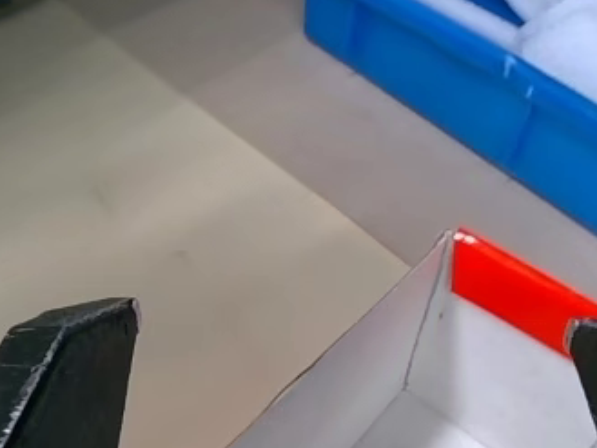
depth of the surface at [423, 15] 14.6 in.
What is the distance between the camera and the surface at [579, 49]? 16.8 in.
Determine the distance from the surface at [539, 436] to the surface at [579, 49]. 10.7 in.
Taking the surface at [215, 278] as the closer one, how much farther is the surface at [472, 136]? 3.1 in.
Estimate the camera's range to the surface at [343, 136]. 15.4 in.
